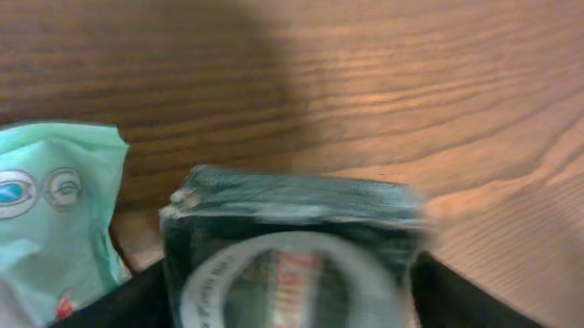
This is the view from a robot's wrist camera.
Query: Give the two-axis move, ignoring depth, that centers the gripper on the green packet @ x=293, y=246.
Result: About 0.0 inches to the right and 0.9 inches up.
Query: What is the forward (approach-axis) distance from the jaw tips to the teal packet @ x=61, y=158?
Result: About 0.4 inches, forward only.
Query: Estimate the left/right move needed to align the gripper with the teal packet @ x=61, y=158.
Result: I'd say 2.8 inches to the left.
